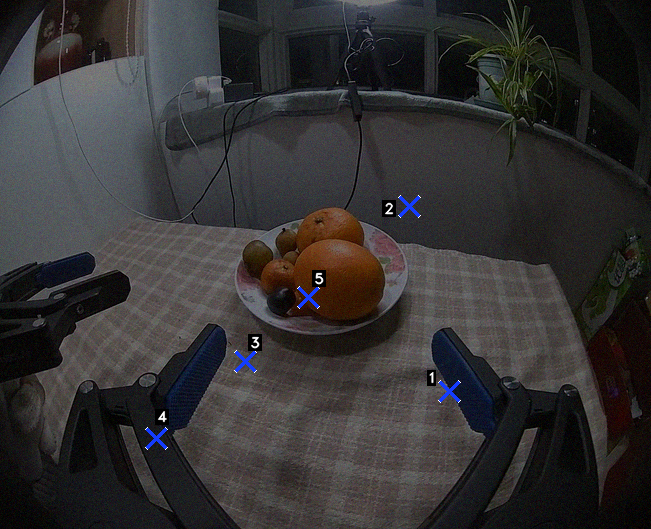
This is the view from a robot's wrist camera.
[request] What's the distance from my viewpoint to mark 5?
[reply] Somewhere near 196 mm.
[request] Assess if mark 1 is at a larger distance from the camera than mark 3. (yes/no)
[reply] no
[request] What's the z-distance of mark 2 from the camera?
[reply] Looks like 441 mm.
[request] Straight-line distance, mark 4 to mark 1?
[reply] Somewhere around 200 mm.
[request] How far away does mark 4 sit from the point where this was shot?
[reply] I'd estimate 39 mm.
